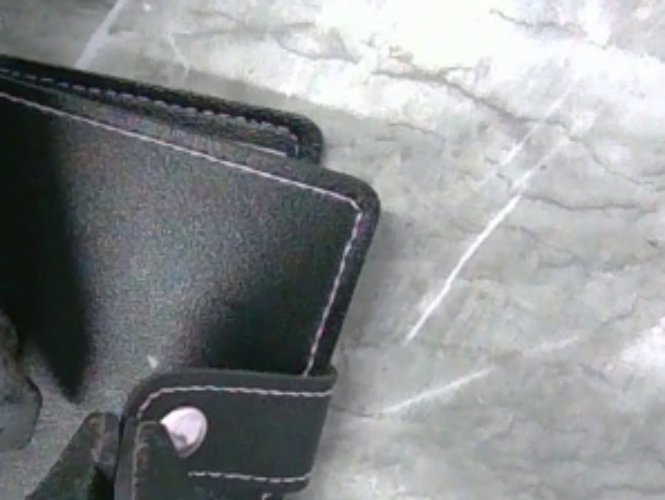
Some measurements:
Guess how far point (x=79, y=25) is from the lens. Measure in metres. about 0.173 metres
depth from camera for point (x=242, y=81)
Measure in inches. about 6.8 inches
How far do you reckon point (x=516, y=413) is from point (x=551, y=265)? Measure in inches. about 1.1 inches
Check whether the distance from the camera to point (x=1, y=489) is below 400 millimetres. yep
